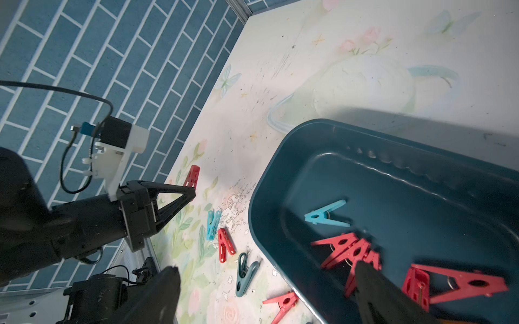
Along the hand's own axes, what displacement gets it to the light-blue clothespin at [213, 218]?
4.0 inches to the left, 6.6 inches down, 8.9 inches forward
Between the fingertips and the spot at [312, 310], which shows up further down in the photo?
The spot at [312, 310]
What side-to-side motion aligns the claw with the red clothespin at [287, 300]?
1.3 inches to the right
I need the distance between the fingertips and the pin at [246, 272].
About 8.8 inches
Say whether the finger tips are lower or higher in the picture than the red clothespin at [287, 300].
Higher
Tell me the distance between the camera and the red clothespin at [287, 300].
About 9.4 inches
